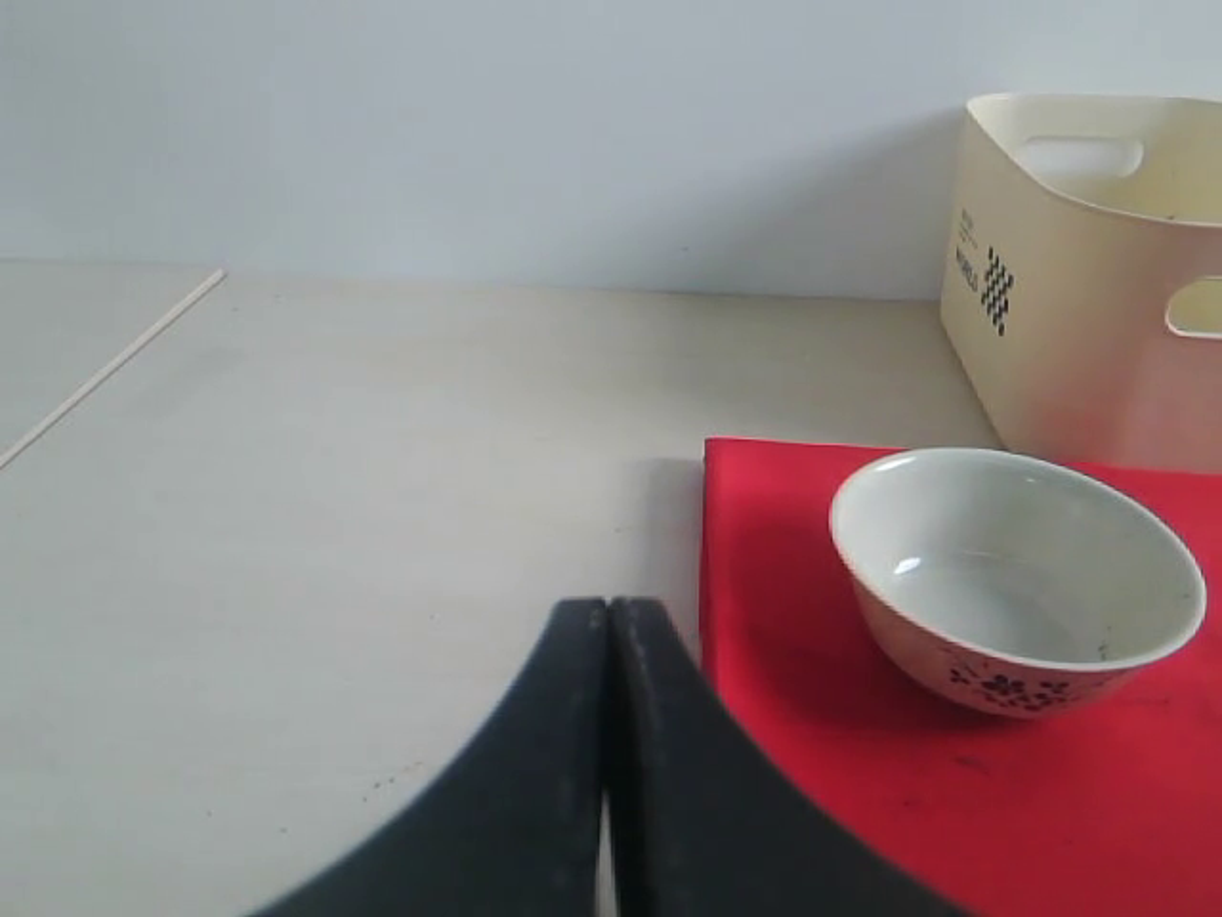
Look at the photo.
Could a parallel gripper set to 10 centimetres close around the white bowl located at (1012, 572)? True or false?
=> True.
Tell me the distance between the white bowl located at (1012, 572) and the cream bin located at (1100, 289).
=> 10.9 centimetres.
